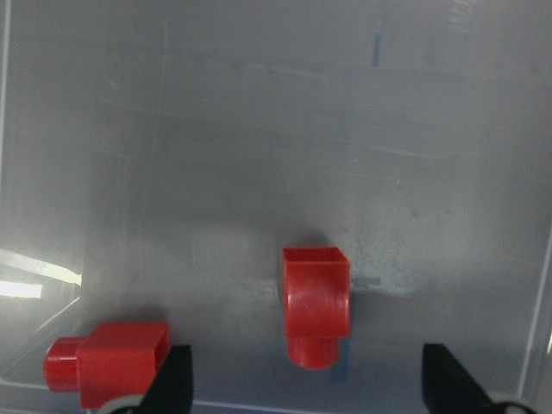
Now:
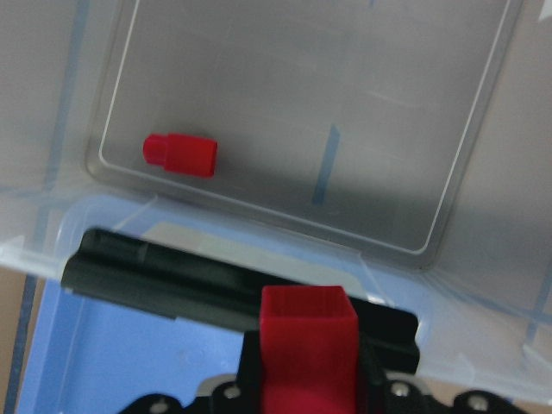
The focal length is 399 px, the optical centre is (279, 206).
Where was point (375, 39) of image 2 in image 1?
[395, 121]
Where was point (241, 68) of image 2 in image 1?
[186, 202]
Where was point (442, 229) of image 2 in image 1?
[536, 388]
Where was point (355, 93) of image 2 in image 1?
[375, 210]
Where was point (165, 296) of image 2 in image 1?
out of view
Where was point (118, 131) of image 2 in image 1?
[9, 329]
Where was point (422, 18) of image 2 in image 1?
[464, 76]
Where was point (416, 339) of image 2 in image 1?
out of view
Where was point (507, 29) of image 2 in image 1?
out of view
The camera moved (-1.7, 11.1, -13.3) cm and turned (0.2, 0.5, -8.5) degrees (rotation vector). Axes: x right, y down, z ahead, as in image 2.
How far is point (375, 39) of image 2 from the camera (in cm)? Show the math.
Match in image 1: (395, 121)
Lens distortion: small
Without the rotation = (395, 121) rotated by (-0.2, -0.5, 8.5) degrees = (402, 140)
Shift in y = 140 - 39 = 101 px
Pixels from centre = 140 - 206 = -66 px
Depth = (focal length * move down - pixels from centre * move ahead) / shift = (399 * 11.1 - (-66) * (-13.3)) / 101 = (4428.9 - 877.8) / 101 = 3551.1 / 101 = 35.2 cm
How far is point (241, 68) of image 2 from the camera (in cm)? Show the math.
Match in image 1: (186, 202)
Lens distortion: small
Without the rotation = (186, 202) rotated by (-0.2, -0.5, 8.5) degrees = (184, 189)
Shift in y = 189 - 68 = 121 px
Pixels from centre = 189 - 206 = -17 px
Depth = (focal length * move down - pixels from centre * move ahead) / shift = (399 * 11.1 - (-17) * (-13.3)) / 121 = (4428.9 - 226.1) / 121 = 4202.8 / 121 = 34.7 cm
